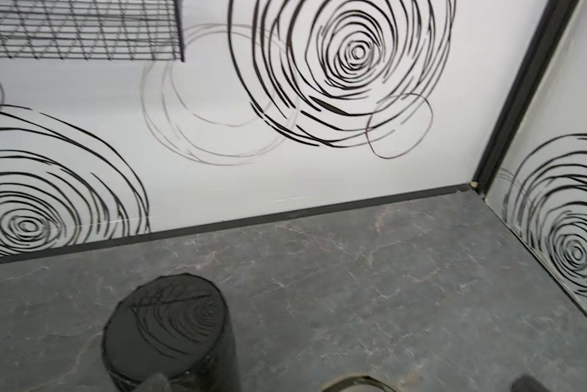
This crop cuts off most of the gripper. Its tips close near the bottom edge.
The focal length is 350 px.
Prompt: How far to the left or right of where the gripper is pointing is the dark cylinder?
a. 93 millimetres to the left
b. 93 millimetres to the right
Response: a

